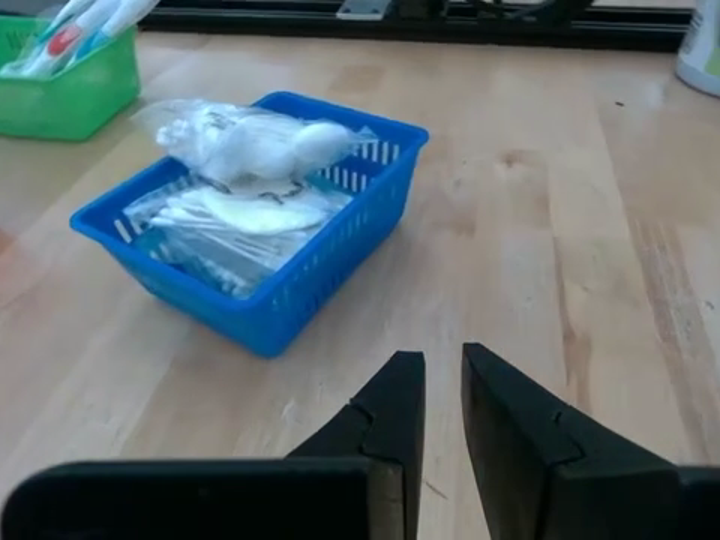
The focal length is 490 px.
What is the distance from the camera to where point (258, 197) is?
0.235 meters

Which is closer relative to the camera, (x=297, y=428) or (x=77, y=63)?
(x=297, y=428)

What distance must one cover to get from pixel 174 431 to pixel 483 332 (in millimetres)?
147

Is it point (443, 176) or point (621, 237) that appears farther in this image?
point (443, 176)

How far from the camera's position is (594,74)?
0.433m

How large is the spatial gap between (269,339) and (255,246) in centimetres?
4.2

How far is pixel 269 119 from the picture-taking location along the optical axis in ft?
0.735

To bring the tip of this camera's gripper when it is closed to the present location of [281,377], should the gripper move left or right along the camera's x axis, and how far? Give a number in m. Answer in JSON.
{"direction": "left", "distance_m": 0.054}

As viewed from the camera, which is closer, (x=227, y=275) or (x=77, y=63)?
(x=227, y=275)

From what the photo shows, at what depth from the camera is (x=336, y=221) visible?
0.709 feet

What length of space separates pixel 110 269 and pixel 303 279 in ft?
0.457

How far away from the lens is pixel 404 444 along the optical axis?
0.206ft

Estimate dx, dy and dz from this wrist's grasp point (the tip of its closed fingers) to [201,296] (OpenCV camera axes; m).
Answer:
(-0.080, -0.010, 0.087)

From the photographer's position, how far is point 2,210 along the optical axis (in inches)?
13.24

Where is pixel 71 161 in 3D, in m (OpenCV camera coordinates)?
(-0.214, -0.081, 0.376)

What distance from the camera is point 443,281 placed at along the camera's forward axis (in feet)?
0.863

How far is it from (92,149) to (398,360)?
1.240 feet

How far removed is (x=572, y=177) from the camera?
32.2 cm

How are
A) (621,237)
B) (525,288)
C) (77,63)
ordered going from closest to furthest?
(525,288)
(621,237)
(77,63)

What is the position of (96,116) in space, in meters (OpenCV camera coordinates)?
(-0.208, -0.122, 0.399)

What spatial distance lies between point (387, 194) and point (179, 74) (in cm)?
32.8

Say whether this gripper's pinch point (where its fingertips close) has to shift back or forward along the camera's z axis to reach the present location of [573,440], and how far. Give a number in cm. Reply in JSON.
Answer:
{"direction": "back", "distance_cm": 4.7}

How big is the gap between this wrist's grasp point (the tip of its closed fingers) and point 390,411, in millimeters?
39

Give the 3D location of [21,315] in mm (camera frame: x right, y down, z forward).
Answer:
(-178, 24, 267)

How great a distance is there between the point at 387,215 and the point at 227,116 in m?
0.099

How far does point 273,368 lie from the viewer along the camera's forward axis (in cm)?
23.1

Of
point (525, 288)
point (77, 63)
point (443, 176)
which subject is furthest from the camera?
point (77, 63)
